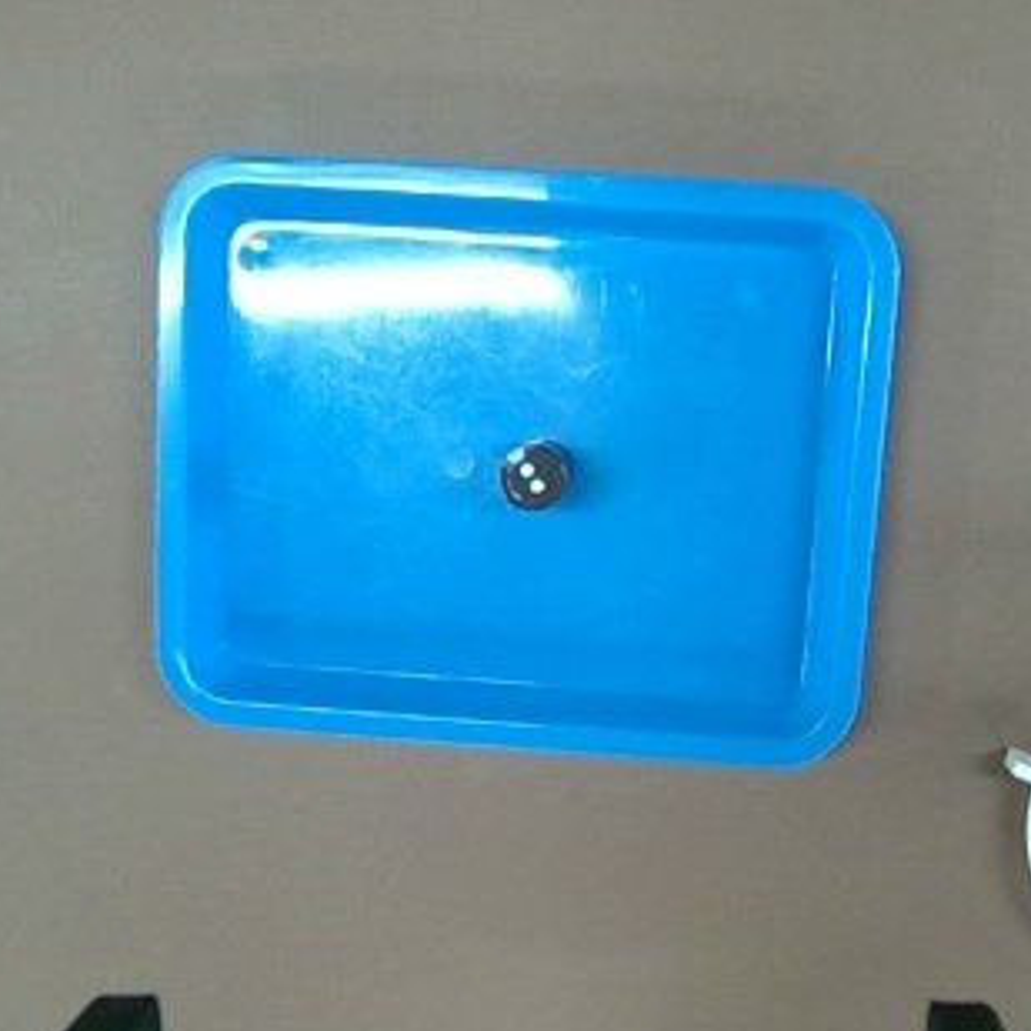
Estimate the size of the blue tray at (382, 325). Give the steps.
Real size ~ 33.1 cm
Edges: (161, 433), (880, 482)
Size in the image = sqrt((880 - 161)**2 + (482 - 433)**2) = 721 px
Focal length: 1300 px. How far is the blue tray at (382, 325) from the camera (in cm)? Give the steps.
Distance from the camera = focal length * real size / size in the image = 1300 * 33.1 / 721 = 59.7 cm
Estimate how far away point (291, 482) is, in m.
0.623
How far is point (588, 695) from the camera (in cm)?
63.1
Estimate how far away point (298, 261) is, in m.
0.606
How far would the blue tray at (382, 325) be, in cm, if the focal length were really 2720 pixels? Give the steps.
Distance from the camera = focal length * real size / size in the image = 2720 * 33.1 / 721 = 124.9 cm
